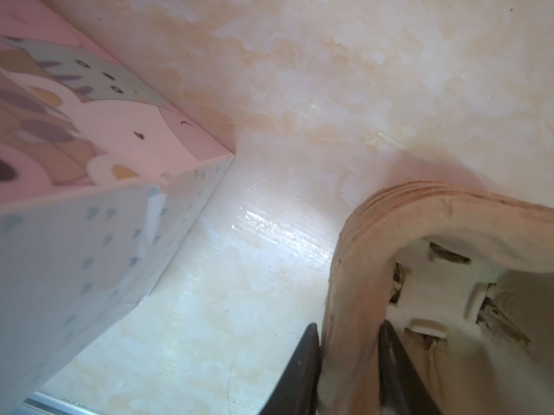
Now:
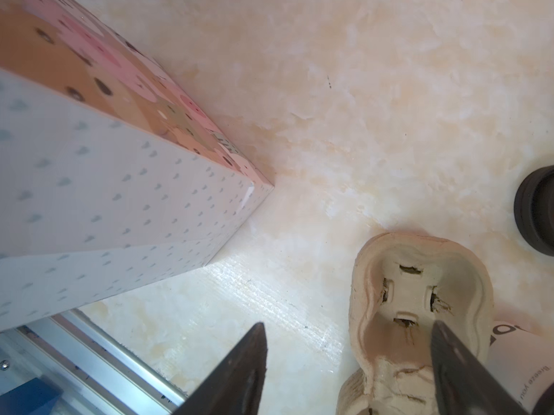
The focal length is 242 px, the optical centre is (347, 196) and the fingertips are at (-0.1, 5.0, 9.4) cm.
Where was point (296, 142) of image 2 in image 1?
[264, 51]
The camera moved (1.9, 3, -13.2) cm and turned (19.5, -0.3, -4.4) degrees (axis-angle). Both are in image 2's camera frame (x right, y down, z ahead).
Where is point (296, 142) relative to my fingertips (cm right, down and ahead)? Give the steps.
Match in image 1: (264, 51)
Lens distortion: small, but non-square pixels can throw off triangulation
Depth by eye: about 27.0 cm
Right of the camera: about -5.7 cm
Down from the camera: about -5.6 cm
From the fingertips = (right, down, depth) - fingertips = (-5.7, -5.6, 27.0) - (-0.1, 5.0, 9.4) = (-5.6, -10.6, 17.6) cm
Is that point where the fingertips would close? no
